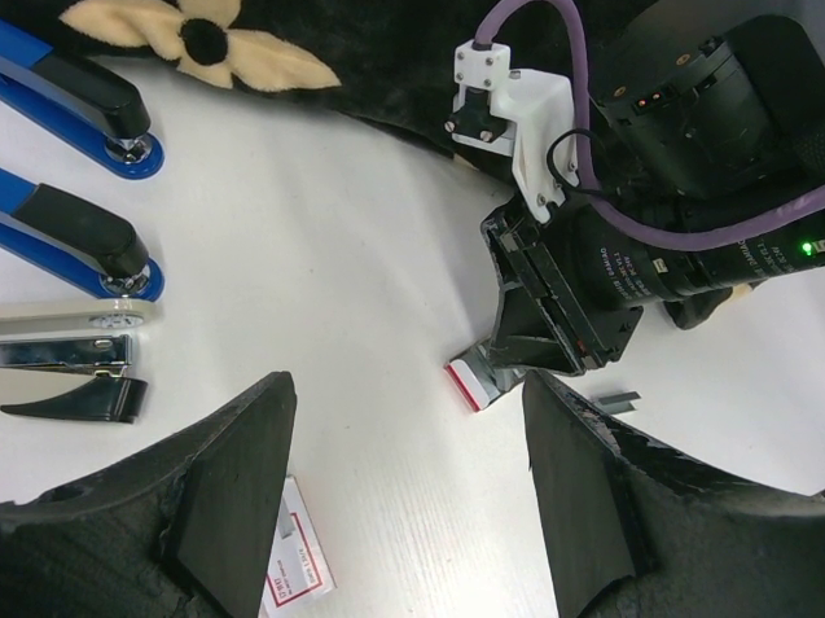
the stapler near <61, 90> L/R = left
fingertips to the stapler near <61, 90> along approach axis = 9 inches
